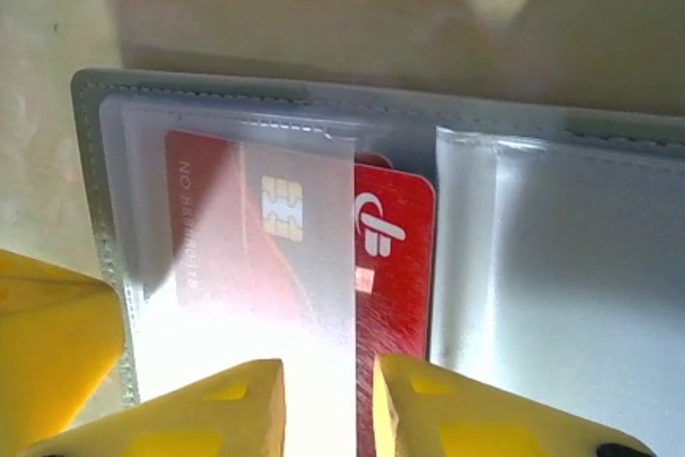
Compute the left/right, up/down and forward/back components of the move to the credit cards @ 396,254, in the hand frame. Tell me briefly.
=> I'd say 0.4in to the right, 0.6in up and 0.5in forward.
